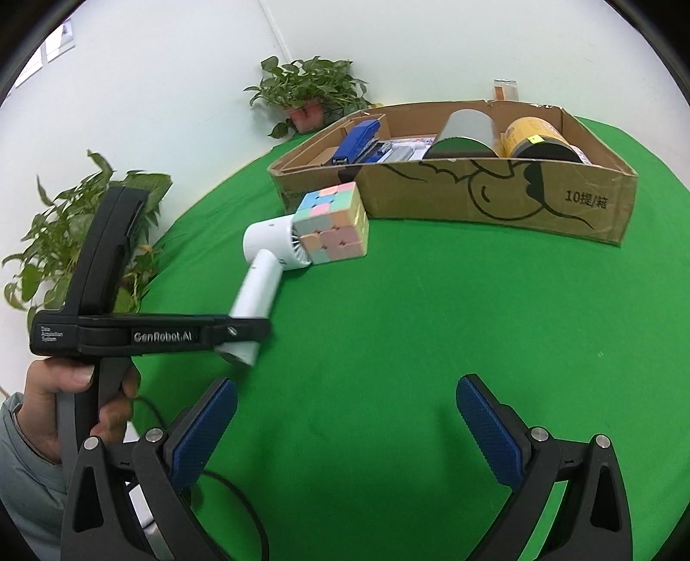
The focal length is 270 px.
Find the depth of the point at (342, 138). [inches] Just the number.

17.5

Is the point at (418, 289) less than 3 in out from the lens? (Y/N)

N

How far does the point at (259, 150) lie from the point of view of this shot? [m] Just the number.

0.878

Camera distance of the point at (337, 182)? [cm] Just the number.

26.3

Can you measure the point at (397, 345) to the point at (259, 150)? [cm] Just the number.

100.4

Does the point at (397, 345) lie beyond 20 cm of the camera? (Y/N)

N

